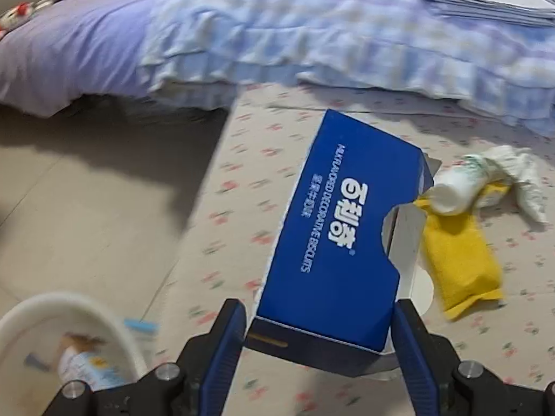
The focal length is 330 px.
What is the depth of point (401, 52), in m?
0.353
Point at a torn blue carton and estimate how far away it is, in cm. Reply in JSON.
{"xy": [341, 265], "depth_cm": 11.4}
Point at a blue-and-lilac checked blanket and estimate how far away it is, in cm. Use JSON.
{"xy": [284, 15], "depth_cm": 38.1}
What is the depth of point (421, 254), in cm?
26.5
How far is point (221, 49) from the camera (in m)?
0.401
